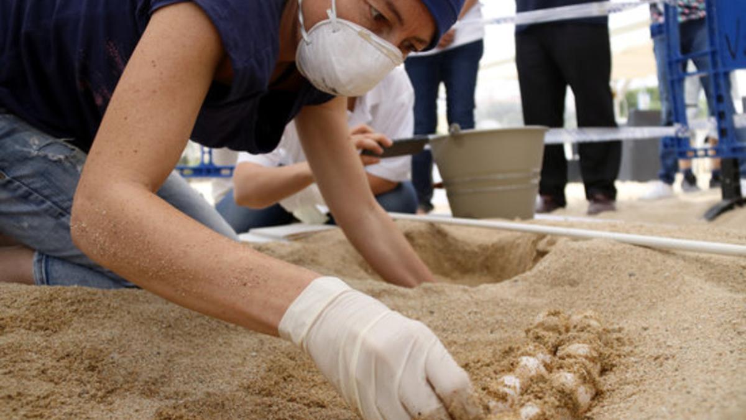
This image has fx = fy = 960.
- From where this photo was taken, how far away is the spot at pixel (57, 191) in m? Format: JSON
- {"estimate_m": 1.79}
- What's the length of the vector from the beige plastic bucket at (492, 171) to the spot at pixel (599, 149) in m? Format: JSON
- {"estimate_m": 0.63}
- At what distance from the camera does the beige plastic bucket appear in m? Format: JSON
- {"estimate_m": 2.52}
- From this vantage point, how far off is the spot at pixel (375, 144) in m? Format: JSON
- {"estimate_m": 2.22}
